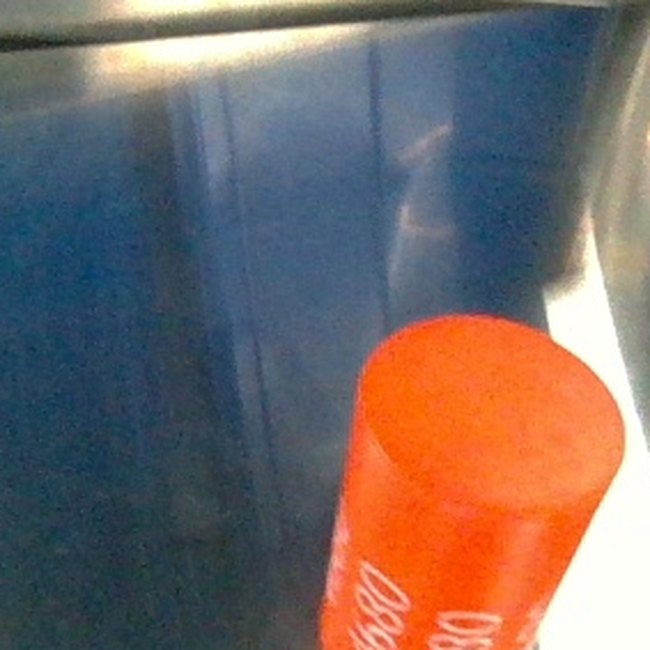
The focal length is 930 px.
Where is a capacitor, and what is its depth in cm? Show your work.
Location: (476, 522)
Edge pixels: (345, 469), (563, 572)
Size in pixels = √((563 − 345)² + (572 − 469)²) = 241 px
Real size ≈ 4.4 cm
Distance = focal length × real size ÷ size in pixels = 930 × 4.4 ÷ 241 = 17.0 cm
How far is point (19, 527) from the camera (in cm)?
24.8
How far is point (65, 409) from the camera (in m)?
0.282
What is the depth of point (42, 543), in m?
0.245
